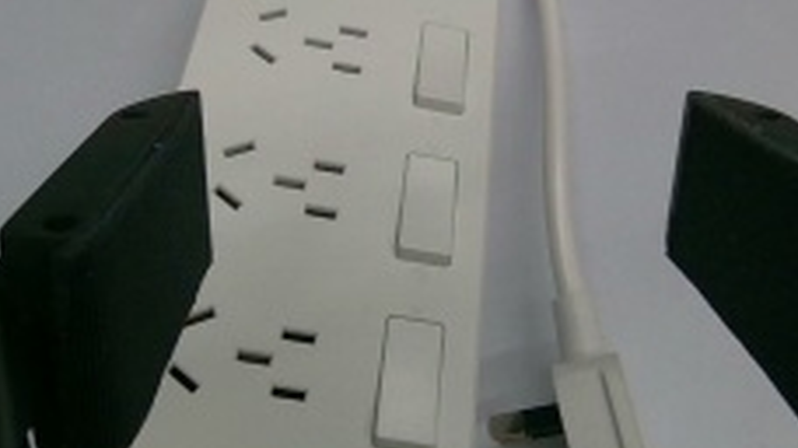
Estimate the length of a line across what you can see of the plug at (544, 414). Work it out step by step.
Actual size ≈ 3.4 cm
Edges: (490, 420), (632, 406)
Apparent size = √((632 − 490)² + (420 − 406)²) = 143 px
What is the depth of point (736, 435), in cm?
20.3
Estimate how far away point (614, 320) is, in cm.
21.3
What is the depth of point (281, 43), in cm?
21.2
